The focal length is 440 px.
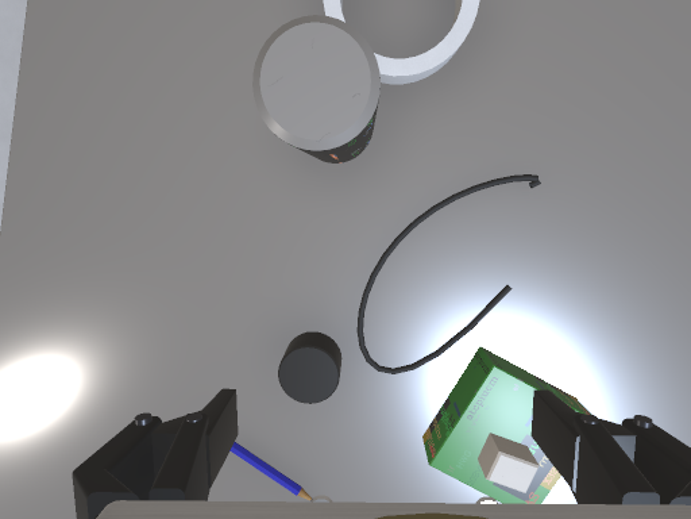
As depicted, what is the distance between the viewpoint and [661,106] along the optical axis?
0.298 m

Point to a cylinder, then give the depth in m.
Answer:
[311, 368], 0.308 m

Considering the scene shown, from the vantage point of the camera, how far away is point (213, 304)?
33.5 cm

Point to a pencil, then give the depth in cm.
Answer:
[269,471], 35.0 cm

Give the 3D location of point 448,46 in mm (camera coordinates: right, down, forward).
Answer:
(65, -133, 275)

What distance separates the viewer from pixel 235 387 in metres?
0.346

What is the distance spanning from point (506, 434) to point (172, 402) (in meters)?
0.255

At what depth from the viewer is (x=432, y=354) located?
1.086 feet

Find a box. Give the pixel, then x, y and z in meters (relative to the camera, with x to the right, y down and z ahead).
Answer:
(495, 411), at (0.103, 0.104, 0.302)

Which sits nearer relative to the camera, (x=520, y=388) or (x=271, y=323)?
(x=520, y=388)

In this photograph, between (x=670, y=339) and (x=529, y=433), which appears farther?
(x=670, y=339)

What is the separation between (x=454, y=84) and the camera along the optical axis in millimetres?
301

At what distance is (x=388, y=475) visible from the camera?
354mm

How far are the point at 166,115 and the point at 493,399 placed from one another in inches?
11.91

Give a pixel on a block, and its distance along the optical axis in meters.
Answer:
(508, 462), 0.282 meters

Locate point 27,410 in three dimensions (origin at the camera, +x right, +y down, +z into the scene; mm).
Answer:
(-259, 123, 357)

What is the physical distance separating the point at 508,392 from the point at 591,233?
0.129m

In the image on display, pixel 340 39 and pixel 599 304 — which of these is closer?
pixel 340 39

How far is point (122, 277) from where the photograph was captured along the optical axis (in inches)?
13.18

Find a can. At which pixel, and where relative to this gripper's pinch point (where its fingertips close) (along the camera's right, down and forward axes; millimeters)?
(319, 87), offset (-24, -123, 23)

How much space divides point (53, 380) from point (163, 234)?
0.154m

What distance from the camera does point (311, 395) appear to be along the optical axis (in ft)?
1.021
